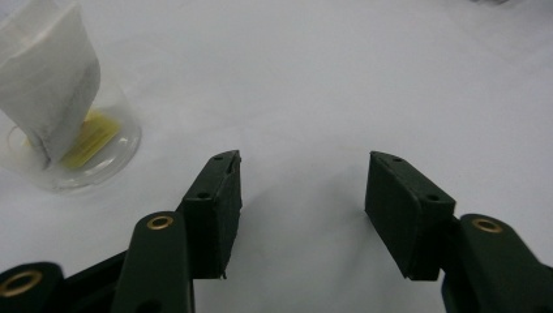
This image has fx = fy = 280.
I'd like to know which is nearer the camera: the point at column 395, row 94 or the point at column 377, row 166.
The point at column 377, row 166
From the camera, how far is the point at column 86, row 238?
Approx. 0.110 m
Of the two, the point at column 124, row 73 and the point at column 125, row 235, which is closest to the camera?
The point at column 125, row 235
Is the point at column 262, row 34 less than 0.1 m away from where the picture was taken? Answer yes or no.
No
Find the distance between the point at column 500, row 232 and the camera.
Approx. 0.061 m
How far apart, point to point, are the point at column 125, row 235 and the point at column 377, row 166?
Approx. 0.097 m
